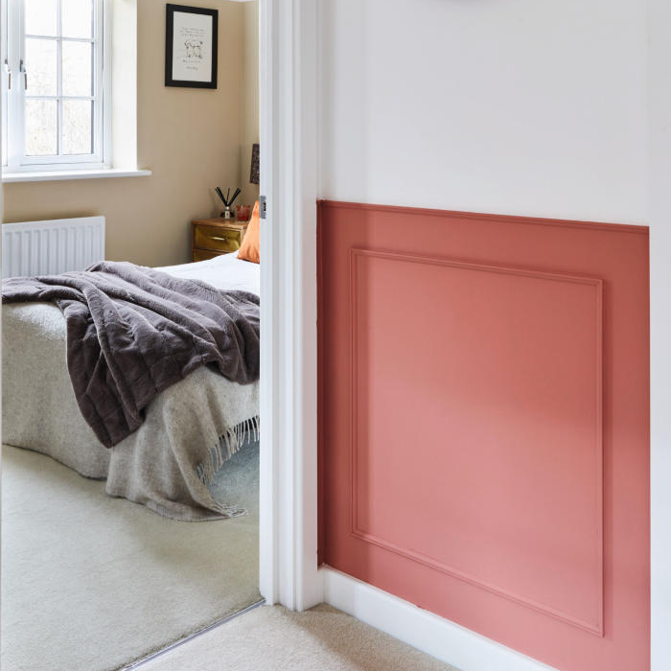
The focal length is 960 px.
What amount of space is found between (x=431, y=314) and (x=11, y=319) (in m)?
2.10

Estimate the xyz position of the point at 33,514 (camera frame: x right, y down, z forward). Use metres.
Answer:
(-0.98, 0.58, 3.05)

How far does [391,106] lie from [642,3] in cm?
61

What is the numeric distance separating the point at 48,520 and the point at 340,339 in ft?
4.15

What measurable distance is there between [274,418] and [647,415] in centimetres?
93

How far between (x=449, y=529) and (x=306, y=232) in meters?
0.77

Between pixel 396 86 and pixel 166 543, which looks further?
pixel 166 543

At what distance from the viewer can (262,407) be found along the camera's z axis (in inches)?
95.1

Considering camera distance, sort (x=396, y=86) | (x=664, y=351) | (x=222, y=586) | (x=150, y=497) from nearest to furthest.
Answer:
(x=664, y=351) → (x=396, y=86) → (x=222, y=586) → (x=150, y=497)

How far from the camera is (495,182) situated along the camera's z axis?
201 cm

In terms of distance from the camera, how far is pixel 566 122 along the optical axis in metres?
1.88

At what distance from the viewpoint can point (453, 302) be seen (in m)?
2.11

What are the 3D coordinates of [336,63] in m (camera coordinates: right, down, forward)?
(0.00, -0.64, 2.26)

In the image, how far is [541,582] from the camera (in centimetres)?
202

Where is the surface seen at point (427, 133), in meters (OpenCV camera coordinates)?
(0.20, -0.44, 2.11)

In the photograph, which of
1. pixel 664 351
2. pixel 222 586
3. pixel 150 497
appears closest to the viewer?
pixel 664 351

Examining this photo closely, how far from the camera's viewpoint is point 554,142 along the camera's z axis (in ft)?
6.25

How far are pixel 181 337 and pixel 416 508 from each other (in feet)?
4.36

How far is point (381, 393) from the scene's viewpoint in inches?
90.0

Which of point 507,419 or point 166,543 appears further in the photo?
point 166,543

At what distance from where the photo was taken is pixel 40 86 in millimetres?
5478

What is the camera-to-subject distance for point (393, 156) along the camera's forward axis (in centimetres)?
218
